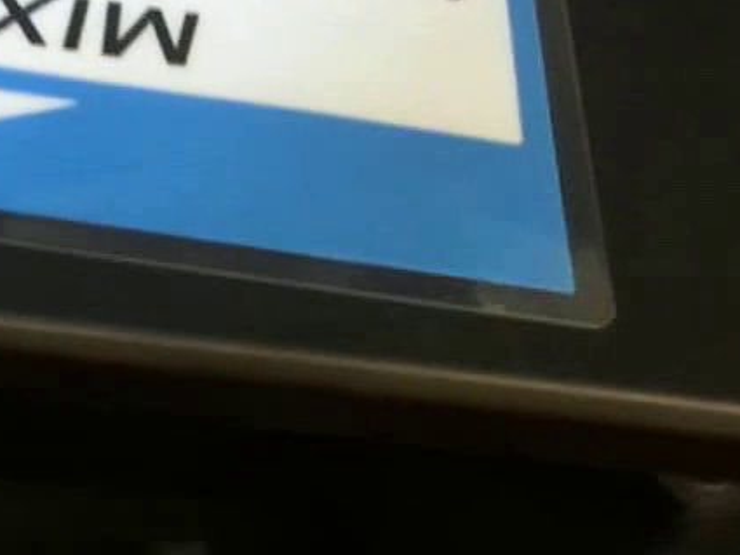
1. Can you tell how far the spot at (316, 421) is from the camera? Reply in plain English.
In camera coordinates, the spot at (316, 421) has a depth of 8.4 inches.
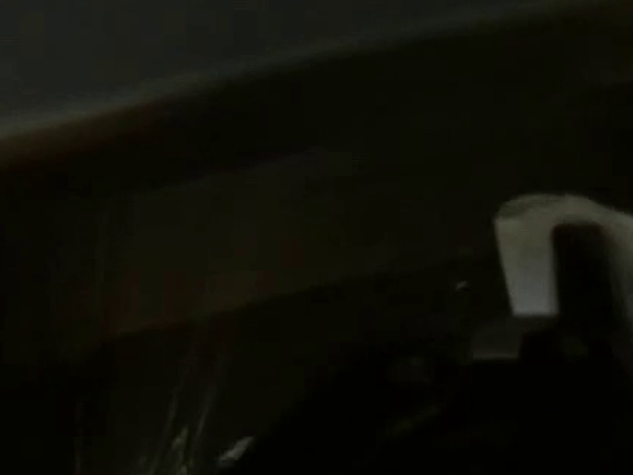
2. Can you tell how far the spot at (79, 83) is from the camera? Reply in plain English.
In camera coordinates, the spot at (79, 83) has a depth of 4.6 inches.
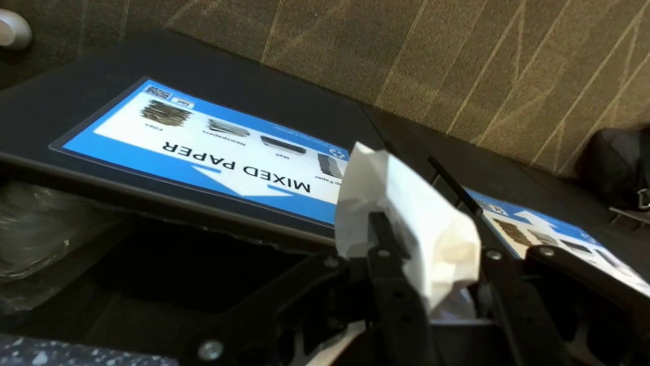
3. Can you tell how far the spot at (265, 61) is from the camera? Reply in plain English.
In camera coordinates, the spot at (265, 61) has a depth of 35.2 inches.
